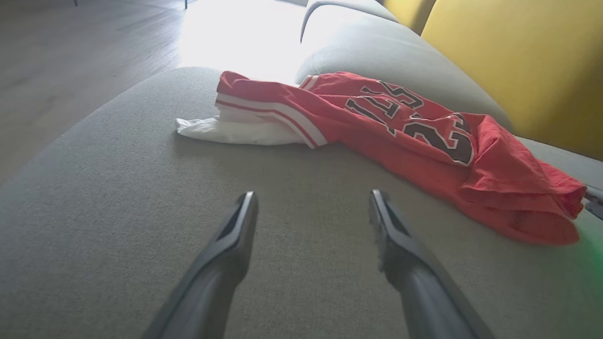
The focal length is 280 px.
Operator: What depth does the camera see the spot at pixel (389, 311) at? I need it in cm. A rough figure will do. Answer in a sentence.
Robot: The spot at pixel (389, 311) lies at roughly 19 centimeters from the camera.
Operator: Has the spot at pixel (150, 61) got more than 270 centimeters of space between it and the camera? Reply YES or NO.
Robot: NO
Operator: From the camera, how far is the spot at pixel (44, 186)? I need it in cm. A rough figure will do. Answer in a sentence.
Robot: The spot at pixel (44, 186) has a depth from the camera of 22 centimeters.
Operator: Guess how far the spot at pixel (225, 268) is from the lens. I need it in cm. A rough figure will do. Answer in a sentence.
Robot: The spot at pixel (225, 268) appears at a camera distance of 8 centimeters.
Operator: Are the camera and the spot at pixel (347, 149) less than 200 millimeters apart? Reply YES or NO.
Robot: NO
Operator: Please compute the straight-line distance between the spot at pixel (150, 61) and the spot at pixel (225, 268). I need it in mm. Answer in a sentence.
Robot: The direct distance between the spot at pixel (150, 61) and the spot at pixel (225, 268) works out to 1405 millimeters.
